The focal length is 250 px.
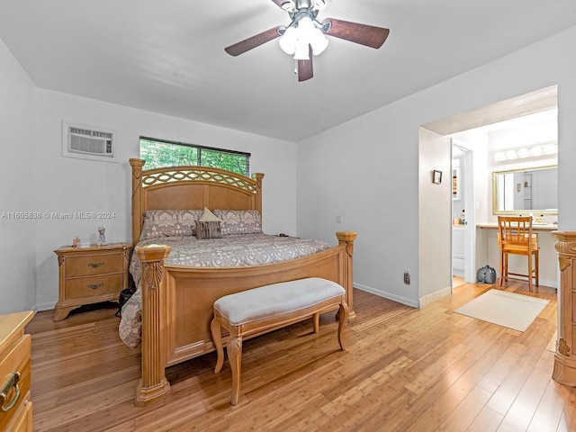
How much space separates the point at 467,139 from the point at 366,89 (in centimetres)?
218

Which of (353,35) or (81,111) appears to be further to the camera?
(81,111)

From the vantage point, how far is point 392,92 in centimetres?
290

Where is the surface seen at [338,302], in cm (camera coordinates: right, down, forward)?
(40, 68, 195)

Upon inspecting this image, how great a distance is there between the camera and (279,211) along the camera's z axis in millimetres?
4645

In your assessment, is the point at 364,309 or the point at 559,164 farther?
the point at 364,309

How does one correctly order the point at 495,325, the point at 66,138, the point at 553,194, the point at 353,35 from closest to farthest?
the point at 353,35 < the point at 495,325 < the point at 66,138 < the point at 553,194

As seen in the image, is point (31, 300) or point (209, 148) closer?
point (31, 300)

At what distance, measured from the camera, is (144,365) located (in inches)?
57.8

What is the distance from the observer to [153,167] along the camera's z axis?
3516 millimetres

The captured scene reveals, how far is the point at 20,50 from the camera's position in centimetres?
215

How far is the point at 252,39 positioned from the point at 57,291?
11.1ft

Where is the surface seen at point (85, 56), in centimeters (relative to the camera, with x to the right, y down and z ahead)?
(-178, -141, 221)

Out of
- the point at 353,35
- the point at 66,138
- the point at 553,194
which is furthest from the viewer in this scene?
the point at 553,194

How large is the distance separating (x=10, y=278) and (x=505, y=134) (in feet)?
21.9

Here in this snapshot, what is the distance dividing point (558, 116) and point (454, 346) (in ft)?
6.58

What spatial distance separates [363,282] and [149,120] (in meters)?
3.71

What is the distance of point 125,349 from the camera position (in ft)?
6.60

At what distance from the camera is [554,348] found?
2023mm

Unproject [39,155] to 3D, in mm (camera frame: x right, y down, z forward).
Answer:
(-2764, -675, 2785)

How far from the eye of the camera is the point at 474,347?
6.74 ft

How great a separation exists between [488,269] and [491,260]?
56 cm

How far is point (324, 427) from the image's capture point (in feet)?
4.25
